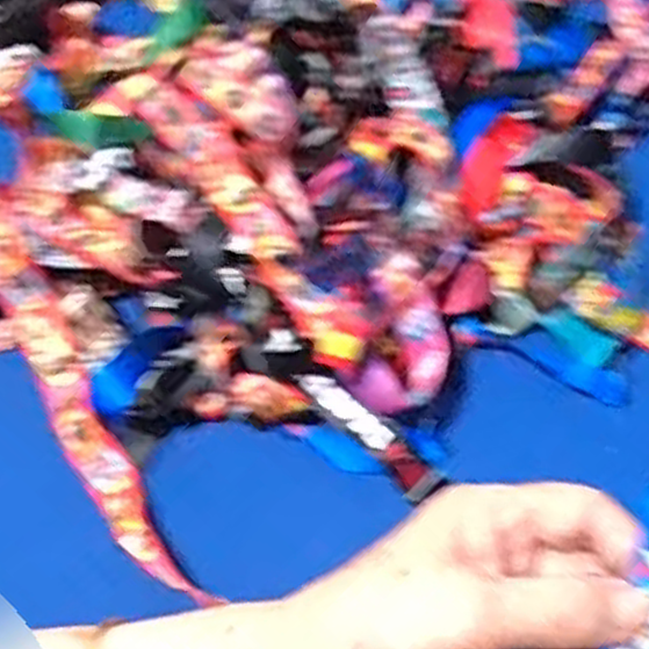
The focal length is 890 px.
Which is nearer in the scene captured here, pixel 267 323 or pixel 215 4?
pixel 267 323

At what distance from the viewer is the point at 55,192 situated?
1.536 feet

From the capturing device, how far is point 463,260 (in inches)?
16.88

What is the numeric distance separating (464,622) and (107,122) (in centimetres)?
38.0

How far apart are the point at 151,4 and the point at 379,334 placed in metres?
0.314

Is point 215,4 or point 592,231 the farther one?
point 215,4

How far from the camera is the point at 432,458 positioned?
421 mm

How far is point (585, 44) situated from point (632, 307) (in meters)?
0.183

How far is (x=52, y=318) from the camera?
46.2 cm

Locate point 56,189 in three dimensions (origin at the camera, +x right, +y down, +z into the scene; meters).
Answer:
(-0.135, -0.067, 0.468)

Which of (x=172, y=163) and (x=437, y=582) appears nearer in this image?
(x=437, y=582)

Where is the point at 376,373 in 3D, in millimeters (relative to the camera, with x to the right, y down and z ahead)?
(24, 23, 416)

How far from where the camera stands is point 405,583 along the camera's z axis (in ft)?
0.993

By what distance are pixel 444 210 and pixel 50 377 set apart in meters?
0.211

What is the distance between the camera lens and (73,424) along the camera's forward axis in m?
0.438

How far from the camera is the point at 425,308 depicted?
0.419 meters

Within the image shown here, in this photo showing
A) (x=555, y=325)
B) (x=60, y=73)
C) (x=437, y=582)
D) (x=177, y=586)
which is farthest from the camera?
(x=60, y=73)

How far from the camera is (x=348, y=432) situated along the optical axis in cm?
42.7

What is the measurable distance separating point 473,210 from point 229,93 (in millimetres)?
148

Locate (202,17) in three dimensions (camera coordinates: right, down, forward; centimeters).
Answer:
(-7.5, -18.9, 57.6)

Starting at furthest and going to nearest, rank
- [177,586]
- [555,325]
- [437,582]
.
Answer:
[555,325]
[177,586]
[437,582]

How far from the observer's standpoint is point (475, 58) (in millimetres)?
531

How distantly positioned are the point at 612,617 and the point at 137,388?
0.792ft
